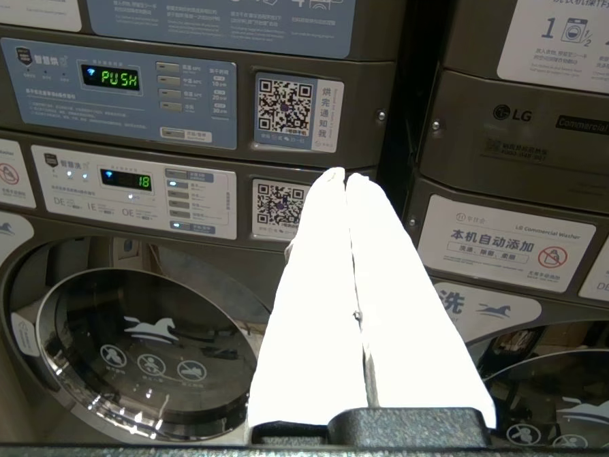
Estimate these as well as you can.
- farther one between the blue label at pixel (278, 9) and the white label at pixel (505, 246): white label
- the white label at pixel (505, 246) size along longest axis (cm): 19.2
